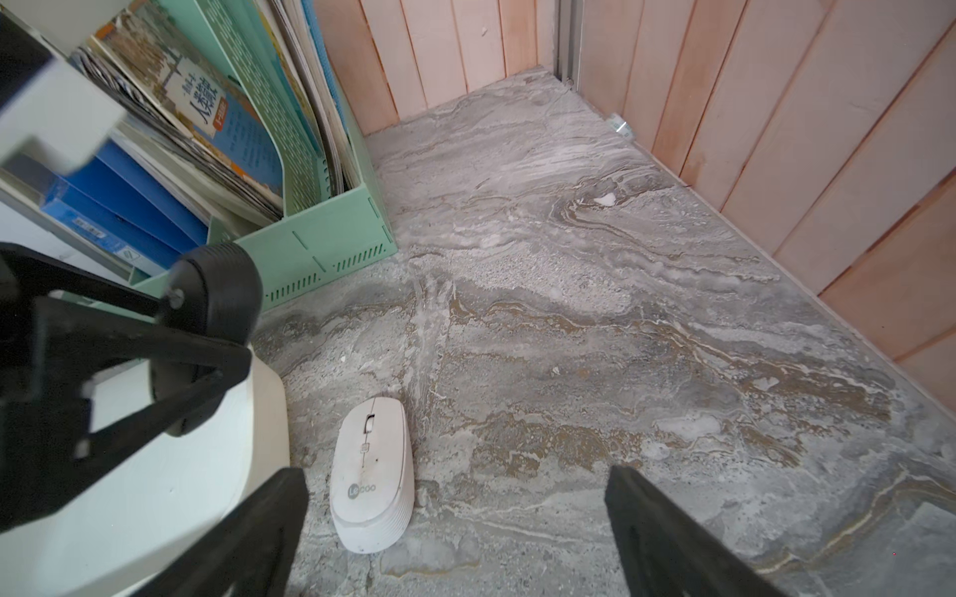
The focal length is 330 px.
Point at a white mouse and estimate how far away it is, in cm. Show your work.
Location: (373, 477)
Edges: (331, 475), (413, 475)
Span in the image = 413 - 331 = 82 px
Actual span ≈ 6.0 cm
Depth = focal length · actual span / span in the image = 330 · 6.0 / 82 = 24.1 cm
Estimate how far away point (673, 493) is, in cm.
21.8
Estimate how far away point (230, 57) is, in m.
0.344
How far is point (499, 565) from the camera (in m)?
0.219
